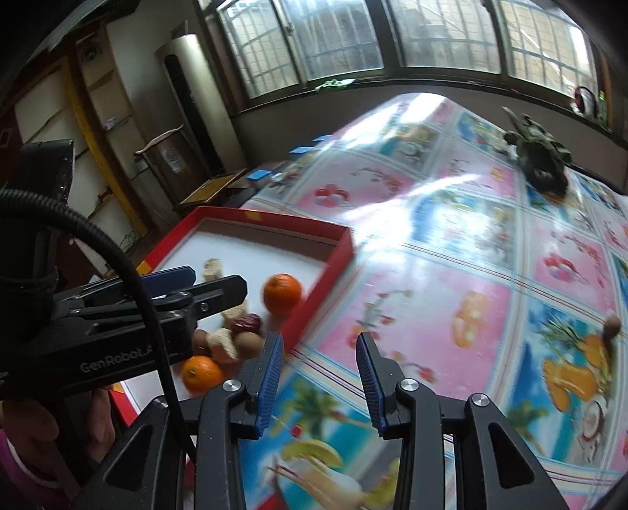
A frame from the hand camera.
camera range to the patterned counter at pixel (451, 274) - 7.6 inches
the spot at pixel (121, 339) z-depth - 2.3 inches
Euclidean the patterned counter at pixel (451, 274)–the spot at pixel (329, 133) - 58.0 inches
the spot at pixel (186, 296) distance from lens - 3.9 inches
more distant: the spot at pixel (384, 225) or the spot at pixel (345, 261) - the spot at pixel (384, 225)
